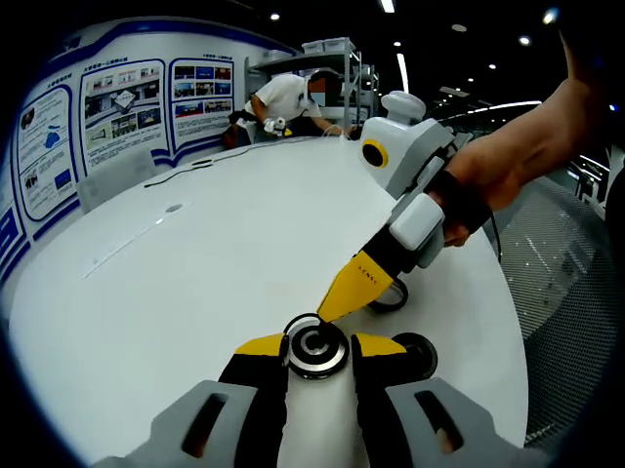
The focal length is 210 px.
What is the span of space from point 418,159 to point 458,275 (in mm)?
154

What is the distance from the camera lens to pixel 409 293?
7.30 inches

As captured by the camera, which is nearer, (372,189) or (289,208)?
(289,208)

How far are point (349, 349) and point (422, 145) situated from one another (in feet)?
0.512

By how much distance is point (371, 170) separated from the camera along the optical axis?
0.583 ft

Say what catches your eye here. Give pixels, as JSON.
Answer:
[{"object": "dark ceiling", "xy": [469, 40]}]

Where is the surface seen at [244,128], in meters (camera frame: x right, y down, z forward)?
(-0.541, -0.834, 1.326)

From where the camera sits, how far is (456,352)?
0.124 meters

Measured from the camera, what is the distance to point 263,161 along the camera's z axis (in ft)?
2.355

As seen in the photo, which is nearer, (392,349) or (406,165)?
(392,349)

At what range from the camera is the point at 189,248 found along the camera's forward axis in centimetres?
25.1

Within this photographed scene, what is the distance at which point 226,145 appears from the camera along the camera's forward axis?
2.249 metres

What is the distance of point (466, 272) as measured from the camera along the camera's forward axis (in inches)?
8.08

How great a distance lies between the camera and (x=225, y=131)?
86.74 inches

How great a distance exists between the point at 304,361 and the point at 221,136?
2.762 metres

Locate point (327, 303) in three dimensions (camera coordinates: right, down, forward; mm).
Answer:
(7, 39, 119)

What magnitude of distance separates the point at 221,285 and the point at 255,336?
76mm

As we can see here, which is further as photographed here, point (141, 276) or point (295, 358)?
point (141, 276)
